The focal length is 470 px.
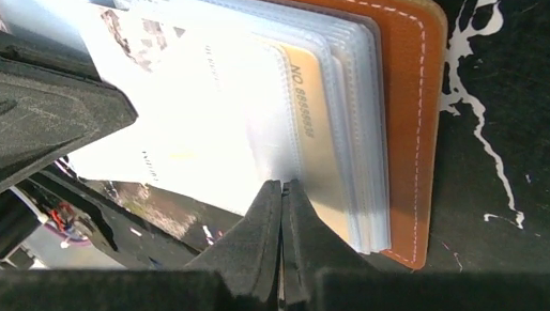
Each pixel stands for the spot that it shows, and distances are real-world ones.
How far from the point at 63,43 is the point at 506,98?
133 millimetres

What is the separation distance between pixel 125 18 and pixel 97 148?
64 mm

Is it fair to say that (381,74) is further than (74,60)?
No

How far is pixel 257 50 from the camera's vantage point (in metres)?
0.11

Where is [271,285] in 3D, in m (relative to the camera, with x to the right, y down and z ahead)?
(0.000, 0.019, 0.068)

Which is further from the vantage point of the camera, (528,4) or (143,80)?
(143,80)

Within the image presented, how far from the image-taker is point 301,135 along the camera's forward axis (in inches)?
4.76

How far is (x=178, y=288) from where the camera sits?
0.03m

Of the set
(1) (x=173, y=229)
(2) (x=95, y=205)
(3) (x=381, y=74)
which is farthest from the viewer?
(2) (x=95, y=205)

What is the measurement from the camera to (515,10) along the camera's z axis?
0.268 feet

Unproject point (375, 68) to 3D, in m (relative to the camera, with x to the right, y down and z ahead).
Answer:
(0.022, -0.019, 0.098)

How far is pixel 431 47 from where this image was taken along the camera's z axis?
91 mm

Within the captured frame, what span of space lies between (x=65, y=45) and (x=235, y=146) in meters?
0.07

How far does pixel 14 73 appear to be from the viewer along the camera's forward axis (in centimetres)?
13.7

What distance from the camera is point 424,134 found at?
110 mm

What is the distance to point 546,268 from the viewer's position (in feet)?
0.42

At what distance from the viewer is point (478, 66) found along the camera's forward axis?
0.09 m

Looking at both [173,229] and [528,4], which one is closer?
[528,4]

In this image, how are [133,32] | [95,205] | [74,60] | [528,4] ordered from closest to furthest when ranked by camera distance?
1. [528,4]
2. [133,32]
3. [74,60]
4. [95,205]

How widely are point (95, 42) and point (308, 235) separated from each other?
88 mm

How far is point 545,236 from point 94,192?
32.6cm

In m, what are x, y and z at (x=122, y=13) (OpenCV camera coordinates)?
(-0.040, -0.038, 0.121)

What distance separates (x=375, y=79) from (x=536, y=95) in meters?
0.03
